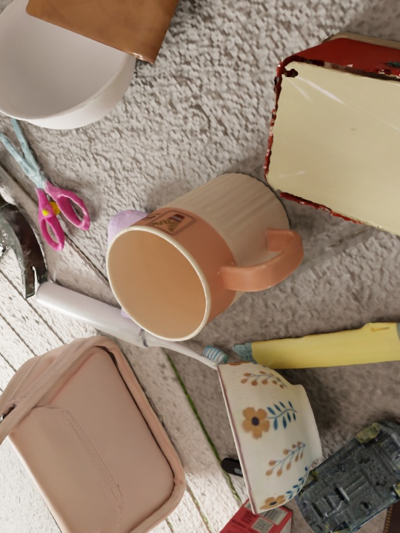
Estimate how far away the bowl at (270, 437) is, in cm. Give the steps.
Edges: (244, 361), (279, 506)
Real size ≈ 11.4 cm
Size in the image = √((279 − 244)² + (506 − 361)²) = 149 px
Focal length ≈ 680 px
Distance from the camera = focal length × real size / size in the image = 680 × 11.4 / 149 = 52.0 cm
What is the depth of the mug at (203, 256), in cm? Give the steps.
Edges: (115, 299), (286, 210)
Real size ≈ 12.8 cm
Size in the image = √((286 − 115)² + (299 − 210)²) = 193 px
Distance from the camera = focal length × real size / size in the image = 680 × 12.8 / 193 = 45.1 cm
